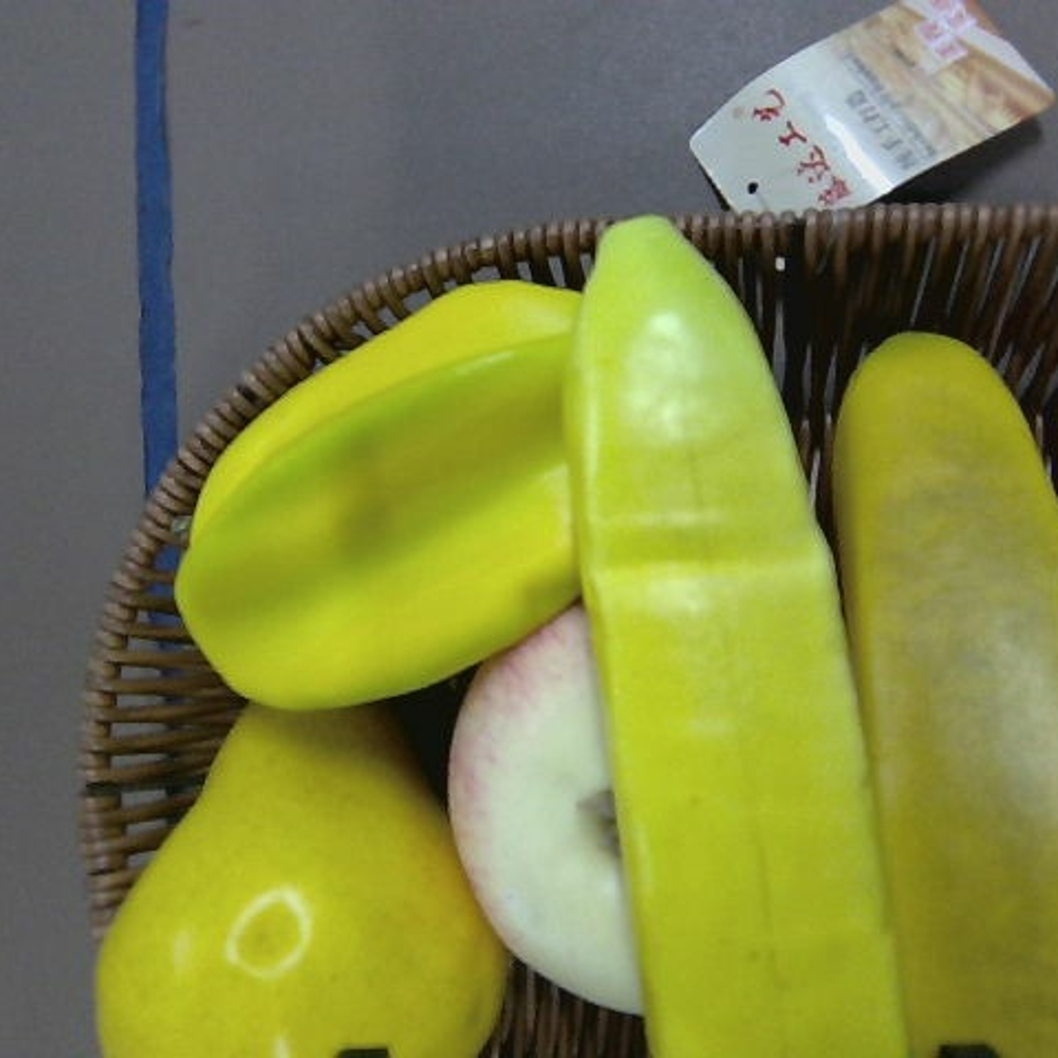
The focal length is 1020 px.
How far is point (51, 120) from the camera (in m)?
0.271
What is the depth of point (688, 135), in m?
0.246
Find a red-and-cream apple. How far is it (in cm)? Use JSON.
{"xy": [530, 776], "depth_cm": 16.8}
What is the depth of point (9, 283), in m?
0.271
